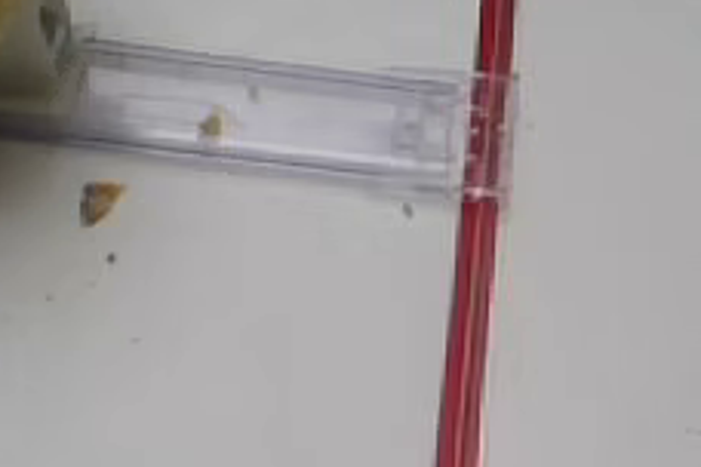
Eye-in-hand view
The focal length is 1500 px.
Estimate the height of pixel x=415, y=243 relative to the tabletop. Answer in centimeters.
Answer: 0.0 cm
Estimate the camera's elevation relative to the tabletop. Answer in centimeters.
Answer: 33.2 cm
